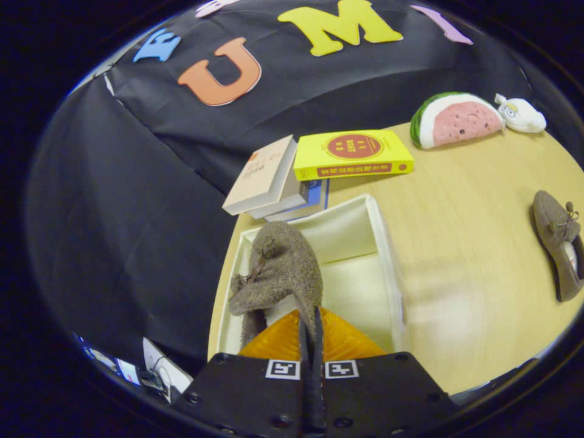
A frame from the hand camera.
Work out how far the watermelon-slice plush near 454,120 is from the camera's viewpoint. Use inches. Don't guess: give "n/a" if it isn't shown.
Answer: 10.7
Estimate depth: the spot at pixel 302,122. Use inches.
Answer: 25.7
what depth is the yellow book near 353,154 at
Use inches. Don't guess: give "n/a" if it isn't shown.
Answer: 15.4
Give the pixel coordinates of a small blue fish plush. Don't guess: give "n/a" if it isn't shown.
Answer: n/a
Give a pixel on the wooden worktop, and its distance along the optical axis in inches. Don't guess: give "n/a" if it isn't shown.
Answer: 469,243, 8.4 inches
